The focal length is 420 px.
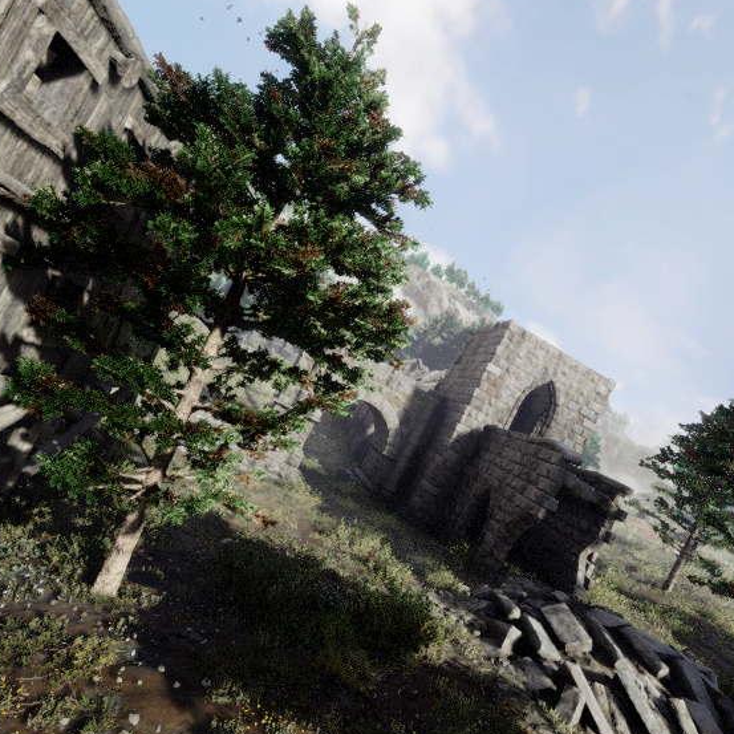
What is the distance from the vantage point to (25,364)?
5.46 meters

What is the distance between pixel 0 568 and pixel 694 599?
23821 millimetres

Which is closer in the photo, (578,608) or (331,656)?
(331,656)

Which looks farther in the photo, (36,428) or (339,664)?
(36,428)

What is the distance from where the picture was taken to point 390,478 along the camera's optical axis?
787 inches

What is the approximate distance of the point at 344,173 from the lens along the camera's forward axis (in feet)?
19.5

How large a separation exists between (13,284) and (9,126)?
224cm

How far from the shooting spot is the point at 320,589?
912cm

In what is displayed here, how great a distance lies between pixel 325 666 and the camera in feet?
21.1

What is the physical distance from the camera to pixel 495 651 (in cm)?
870

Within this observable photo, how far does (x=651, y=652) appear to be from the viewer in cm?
878

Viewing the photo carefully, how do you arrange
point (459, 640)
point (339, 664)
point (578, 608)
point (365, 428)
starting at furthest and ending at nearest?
point (365, 428), point (578, 608), point (459, 640), point (339, 664)

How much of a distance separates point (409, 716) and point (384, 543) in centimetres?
811

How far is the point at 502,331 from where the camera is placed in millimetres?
18636

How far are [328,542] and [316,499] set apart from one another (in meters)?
3.29

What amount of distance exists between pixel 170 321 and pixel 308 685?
556 centimetres

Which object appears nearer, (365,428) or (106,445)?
(106,445)

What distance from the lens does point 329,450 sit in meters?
26.8

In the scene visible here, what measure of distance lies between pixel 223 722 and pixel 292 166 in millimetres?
6912

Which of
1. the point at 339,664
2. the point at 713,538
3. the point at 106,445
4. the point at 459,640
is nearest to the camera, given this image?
the point at 339,664

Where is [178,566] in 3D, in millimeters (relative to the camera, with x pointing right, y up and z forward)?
(-3893, -4161, 8764)

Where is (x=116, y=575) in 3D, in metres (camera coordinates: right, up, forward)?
(-4.07, -3.42, 6.91)

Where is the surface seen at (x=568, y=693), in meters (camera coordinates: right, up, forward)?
(3.61, -5.84, 7.11)
